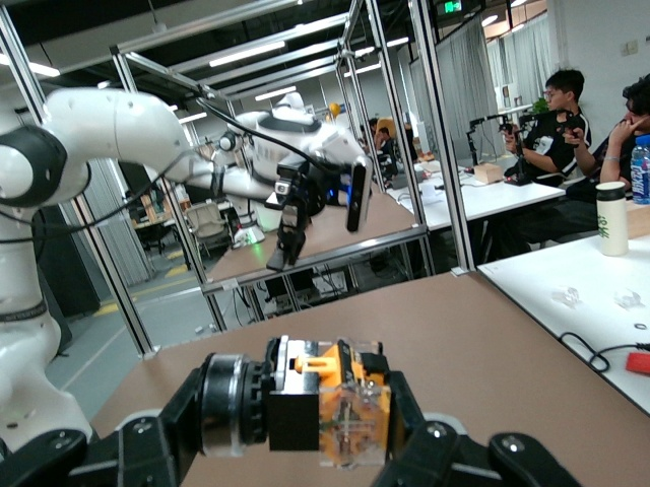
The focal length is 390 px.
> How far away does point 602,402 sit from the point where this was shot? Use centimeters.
68.2 cm.
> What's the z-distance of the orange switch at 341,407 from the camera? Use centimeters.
13.0 cm.
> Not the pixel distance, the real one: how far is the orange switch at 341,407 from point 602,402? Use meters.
0.763 m.
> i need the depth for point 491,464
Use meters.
0.102 m.
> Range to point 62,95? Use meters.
0.549 m.
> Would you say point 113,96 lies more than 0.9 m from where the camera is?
Nope.
